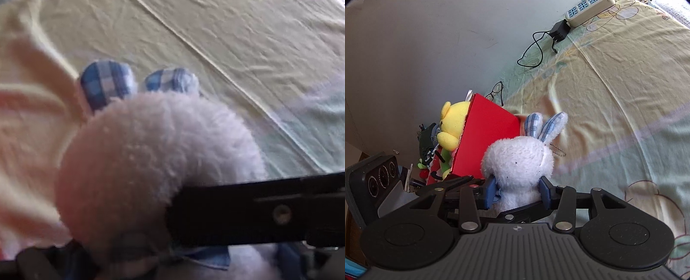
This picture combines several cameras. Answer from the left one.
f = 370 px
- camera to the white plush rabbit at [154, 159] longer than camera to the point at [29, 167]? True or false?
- false
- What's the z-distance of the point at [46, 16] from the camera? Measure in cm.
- approx. 31.9 cm
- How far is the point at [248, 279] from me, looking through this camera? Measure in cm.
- approx. 10.9 cm
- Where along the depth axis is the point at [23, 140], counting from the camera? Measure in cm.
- approx. 24.7 cm
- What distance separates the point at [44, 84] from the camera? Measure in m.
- approx. 0.274 m
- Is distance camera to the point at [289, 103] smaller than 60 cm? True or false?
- true
